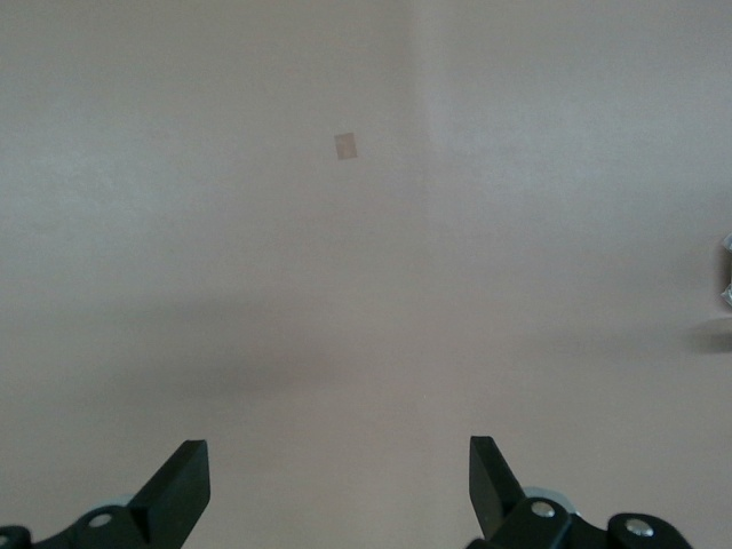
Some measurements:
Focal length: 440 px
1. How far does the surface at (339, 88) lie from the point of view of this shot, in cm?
~53.1 centimetres
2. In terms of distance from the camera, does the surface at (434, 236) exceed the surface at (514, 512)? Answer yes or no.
yes
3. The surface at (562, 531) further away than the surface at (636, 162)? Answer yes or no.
no
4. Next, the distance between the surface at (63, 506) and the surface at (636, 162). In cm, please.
~88.0 centimetres
